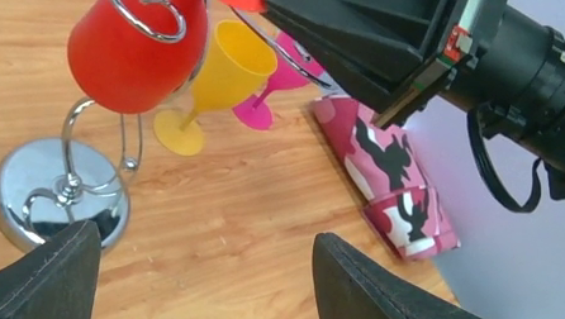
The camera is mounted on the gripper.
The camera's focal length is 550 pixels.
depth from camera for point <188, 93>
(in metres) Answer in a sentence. The depth of point <188, 93> is 0.769 m.
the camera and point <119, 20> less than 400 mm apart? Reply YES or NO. YES
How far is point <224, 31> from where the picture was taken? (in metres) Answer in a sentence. The distance between the lens and point <224, 31> is 0.635 m.
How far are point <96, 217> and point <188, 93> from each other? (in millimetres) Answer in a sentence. The segment joining point <96, 217> and point <188, 93> has a length of 281 mm.
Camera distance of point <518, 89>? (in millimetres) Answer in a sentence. Point <518, 89> is at a depth of 287 mm.
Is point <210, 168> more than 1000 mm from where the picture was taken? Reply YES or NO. NO
